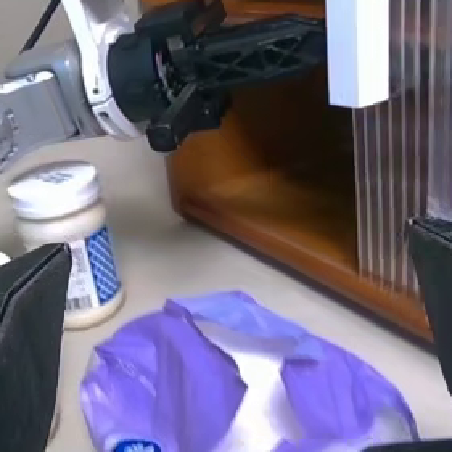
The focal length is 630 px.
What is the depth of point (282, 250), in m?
0.375
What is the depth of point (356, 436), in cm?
18.5
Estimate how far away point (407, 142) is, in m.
0.278
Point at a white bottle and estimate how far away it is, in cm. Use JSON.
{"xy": [58, 206], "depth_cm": 33.6}
